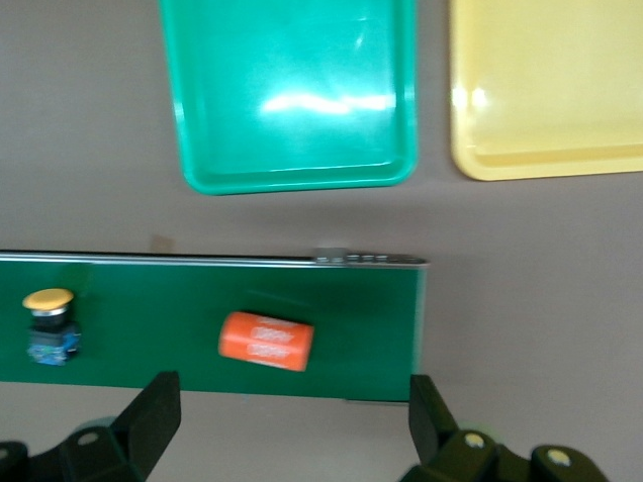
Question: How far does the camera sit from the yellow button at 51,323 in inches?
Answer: The camera is separated from the yellow button at 51,323 by 16.1 inches.

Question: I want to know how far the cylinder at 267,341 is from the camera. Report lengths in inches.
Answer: The z-distance from the camera to the cylinder at 267,341 is 15.3 inches.

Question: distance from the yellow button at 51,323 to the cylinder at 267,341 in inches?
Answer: The vector from the yellow button at 51,323 to the cylinder at 267,341 has a length of 9.1 inches.

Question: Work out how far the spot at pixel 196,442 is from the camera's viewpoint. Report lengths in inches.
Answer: Along the camera's viewing axis, the spot at pixel 196,442 is 21.1 inches out.

